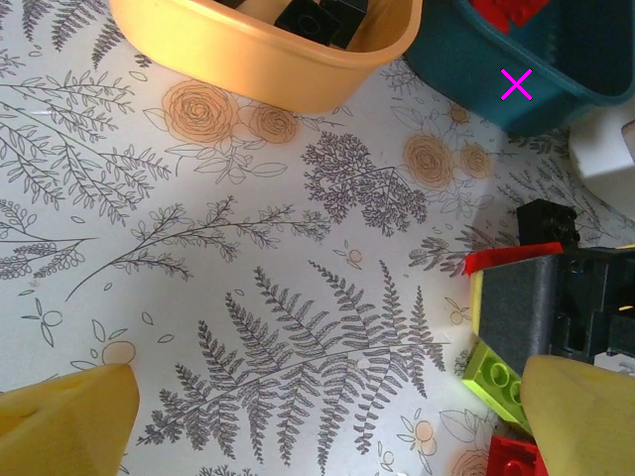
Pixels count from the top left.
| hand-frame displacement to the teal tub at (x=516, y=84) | right 121 mm, up 54 mm, forward 192 mm |
